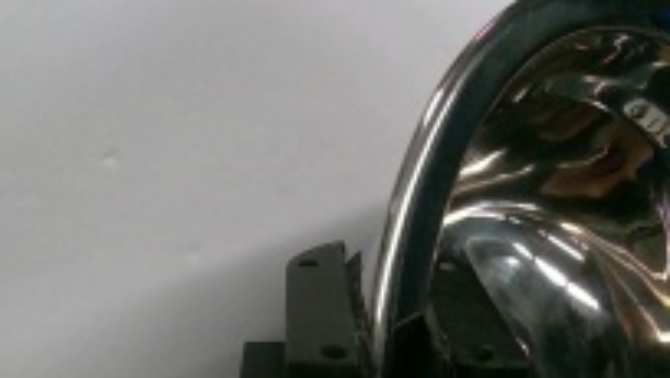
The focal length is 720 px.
Q: I want to know how far the surface at (330, 208) is from the camera. Measure in inches.
A: 6.7 inches
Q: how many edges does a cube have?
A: twelve edges
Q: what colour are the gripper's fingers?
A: they're black or very dark grey.
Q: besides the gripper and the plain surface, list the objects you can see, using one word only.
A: bowl
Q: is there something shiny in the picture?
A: yes, there is
Q: what depth is the bowl located at (632, 300) at
Measure in inches.
A: 6.9 inches
Q: what is distance of the surface at (238, 100) to the camera
Measure in inches.
A: 6.4 inches
